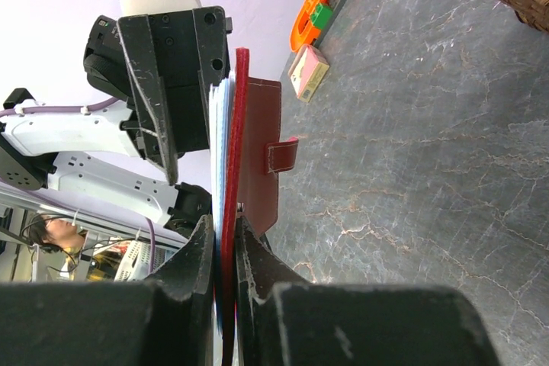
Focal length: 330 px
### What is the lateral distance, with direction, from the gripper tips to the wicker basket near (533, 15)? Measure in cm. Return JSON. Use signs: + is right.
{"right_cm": 17.1}

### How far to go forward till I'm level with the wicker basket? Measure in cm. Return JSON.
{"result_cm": 10.8}

